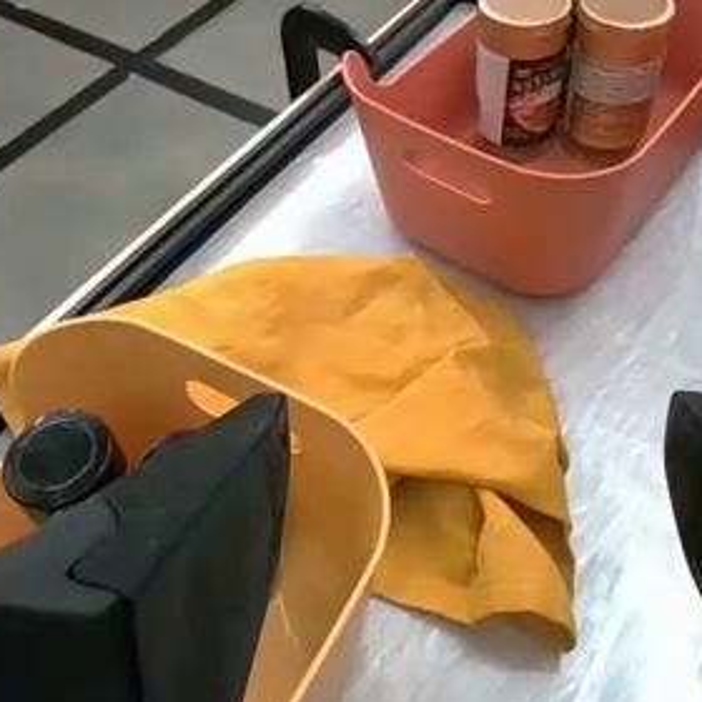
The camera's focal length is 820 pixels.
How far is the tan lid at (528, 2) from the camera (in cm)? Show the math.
True span ≈ 5.7 cm
Edge pixels: (480, 2), (570, 2)
Span in the image = 570 - 480 = 90 px
Distance from the camera = focal length · true span / span in the image = 820 · 5.7 / 90 = 51.9 cm
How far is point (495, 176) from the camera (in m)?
0.419
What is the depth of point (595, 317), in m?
0.493
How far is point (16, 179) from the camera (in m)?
1.869
